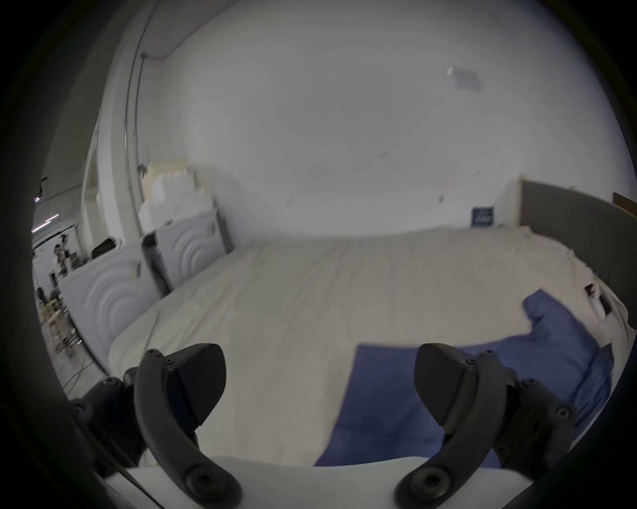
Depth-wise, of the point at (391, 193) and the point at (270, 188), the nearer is the point at (391, 193).
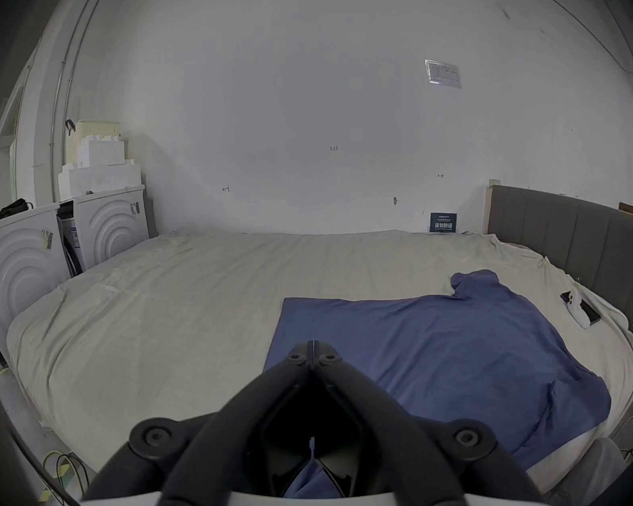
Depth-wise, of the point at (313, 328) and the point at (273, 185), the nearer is the point at (313, 328).
